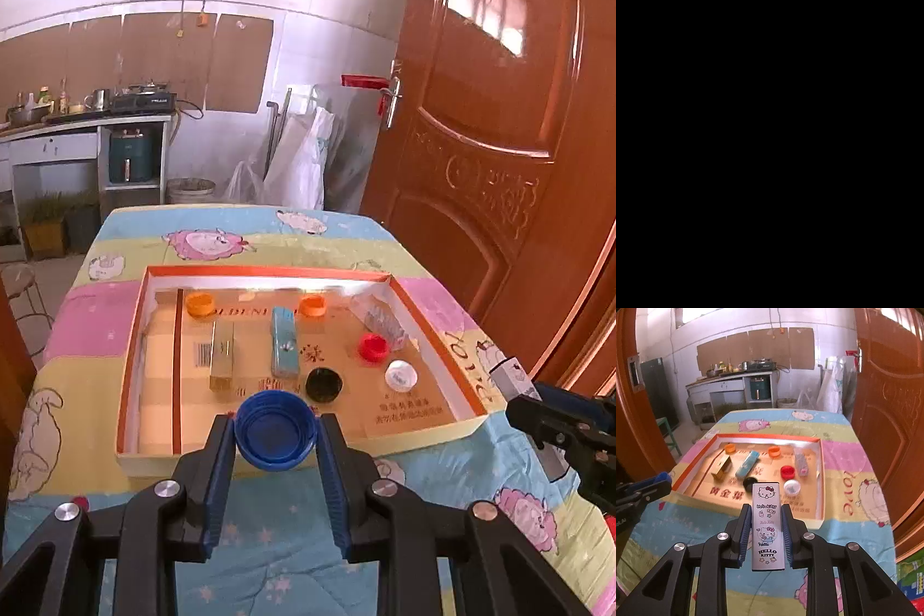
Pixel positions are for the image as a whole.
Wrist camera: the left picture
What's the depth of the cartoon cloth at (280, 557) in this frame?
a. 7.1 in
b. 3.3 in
a
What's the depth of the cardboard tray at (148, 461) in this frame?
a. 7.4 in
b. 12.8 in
a
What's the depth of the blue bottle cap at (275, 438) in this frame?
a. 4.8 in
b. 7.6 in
a
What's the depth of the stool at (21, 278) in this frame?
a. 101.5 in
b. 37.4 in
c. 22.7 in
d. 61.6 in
b
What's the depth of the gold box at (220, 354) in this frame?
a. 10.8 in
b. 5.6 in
a
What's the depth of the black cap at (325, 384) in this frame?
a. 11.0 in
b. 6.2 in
a
